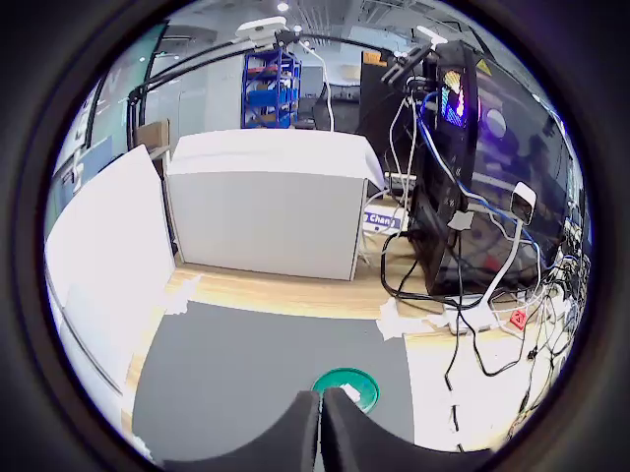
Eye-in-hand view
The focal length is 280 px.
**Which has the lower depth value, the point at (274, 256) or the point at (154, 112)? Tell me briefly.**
the point at (274, 256)

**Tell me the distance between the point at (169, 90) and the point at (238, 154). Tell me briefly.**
Roughly 4.218 m.

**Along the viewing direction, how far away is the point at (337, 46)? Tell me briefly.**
Maybe 3.856 m.

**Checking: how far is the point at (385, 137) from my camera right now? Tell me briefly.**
0.484 m, roughly.

